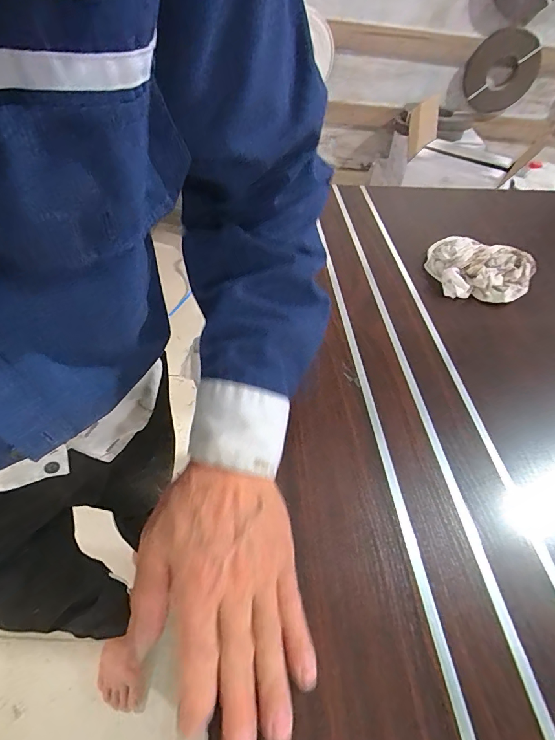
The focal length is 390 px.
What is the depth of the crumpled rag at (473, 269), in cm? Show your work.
Edges: (424, 262), (530, 284)
Actual span ≈ 14.2 cm
Span in pixels = √((530 − 424)² + (284 − 262)²) = 108 px
Depth = focal length × actual span / span in pixels = 390 × 14.2 / 108 = 51.3 cm
